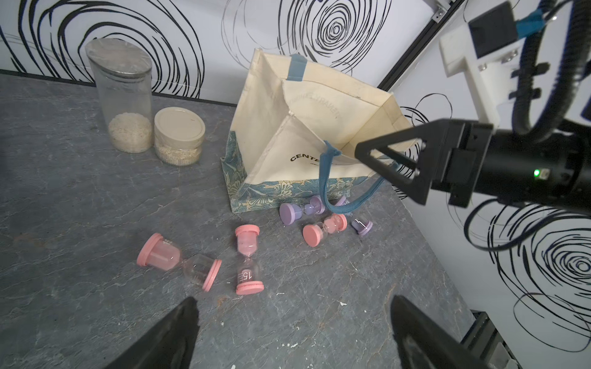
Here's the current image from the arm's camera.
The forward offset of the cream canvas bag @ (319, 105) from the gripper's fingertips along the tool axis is 41.1cm.
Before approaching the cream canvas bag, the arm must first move 5.8cm to the right and 3.2cm up.
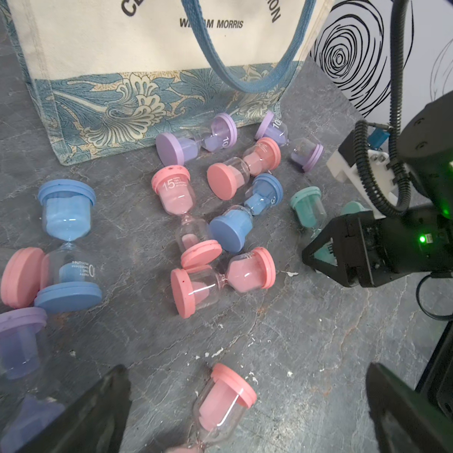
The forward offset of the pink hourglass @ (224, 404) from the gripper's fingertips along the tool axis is 5.8cm.
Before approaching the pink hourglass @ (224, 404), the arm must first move 1.8cm to the left and 11.9cm down.
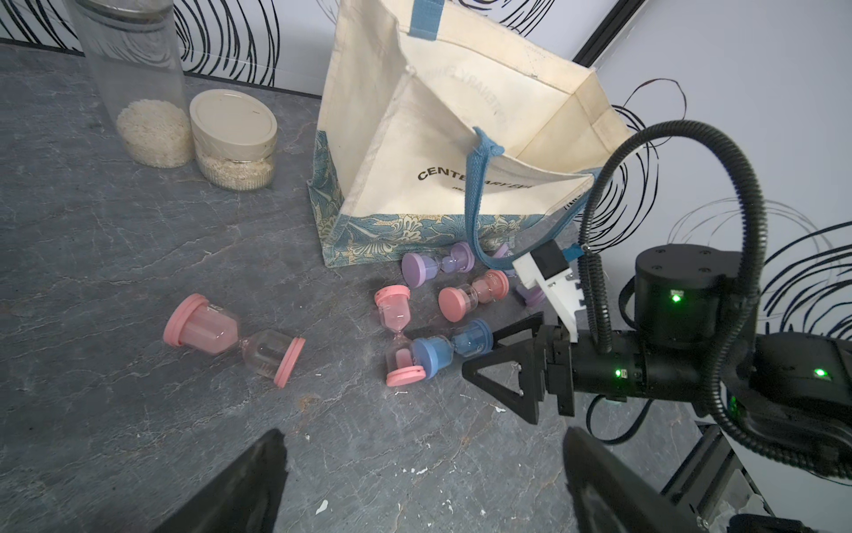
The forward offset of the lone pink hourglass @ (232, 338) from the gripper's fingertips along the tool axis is 15.0cm.
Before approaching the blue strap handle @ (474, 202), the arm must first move 4.7cm to the right and 1.6cm up.
